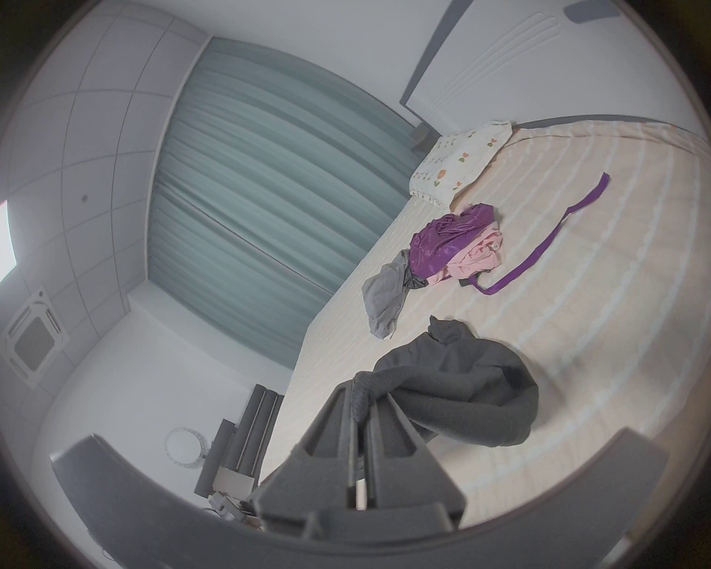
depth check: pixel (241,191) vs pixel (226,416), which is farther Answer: pixel (226,416)
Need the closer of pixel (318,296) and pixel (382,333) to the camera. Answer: pixel (382,333)
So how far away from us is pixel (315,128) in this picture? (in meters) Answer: 1.25 metres
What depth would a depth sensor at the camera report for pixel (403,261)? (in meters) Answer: 0.65 metres
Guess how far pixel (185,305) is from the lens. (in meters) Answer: 2.29 metres
